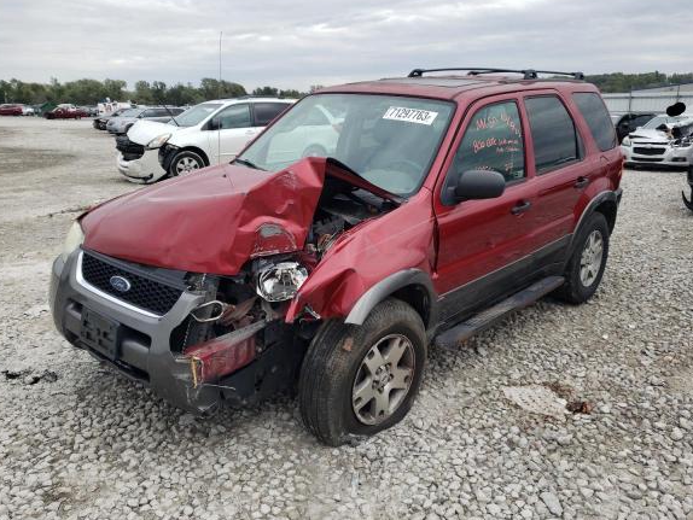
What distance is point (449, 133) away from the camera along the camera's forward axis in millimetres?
3329

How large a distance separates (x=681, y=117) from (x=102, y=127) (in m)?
28.7

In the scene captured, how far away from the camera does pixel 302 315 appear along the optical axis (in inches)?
107

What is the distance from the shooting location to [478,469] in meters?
2.88

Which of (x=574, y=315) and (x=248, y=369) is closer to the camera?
(x=248, y=369)

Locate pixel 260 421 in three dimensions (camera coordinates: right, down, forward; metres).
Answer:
(-0.50, 0.93, 3.23)

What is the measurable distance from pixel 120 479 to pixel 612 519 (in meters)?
2.36

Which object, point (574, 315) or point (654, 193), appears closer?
point (574, 315)

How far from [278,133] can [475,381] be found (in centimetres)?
226

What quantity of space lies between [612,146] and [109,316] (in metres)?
4.45

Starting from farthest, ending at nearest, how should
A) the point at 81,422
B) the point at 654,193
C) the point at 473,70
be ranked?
1. the point at 654,193
2. the point at 473,70
3. the point at 81,422

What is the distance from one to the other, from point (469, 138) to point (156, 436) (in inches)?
99.5

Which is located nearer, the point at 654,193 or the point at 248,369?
the point at 248,369

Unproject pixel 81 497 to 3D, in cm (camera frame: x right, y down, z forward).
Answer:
(-125, 112, 266)

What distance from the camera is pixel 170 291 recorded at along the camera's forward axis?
105 inches

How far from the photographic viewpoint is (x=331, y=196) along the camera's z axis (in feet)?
10.7

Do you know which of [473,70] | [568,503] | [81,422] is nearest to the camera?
[568,503]

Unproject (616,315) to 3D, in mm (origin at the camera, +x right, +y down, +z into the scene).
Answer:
(2373, 488, 4876)

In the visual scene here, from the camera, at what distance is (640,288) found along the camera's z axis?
5510 mm

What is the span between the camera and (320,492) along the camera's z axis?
2.70 metres

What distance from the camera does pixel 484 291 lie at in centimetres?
373

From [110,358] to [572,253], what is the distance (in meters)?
3.66

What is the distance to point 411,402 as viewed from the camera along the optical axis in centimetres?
324
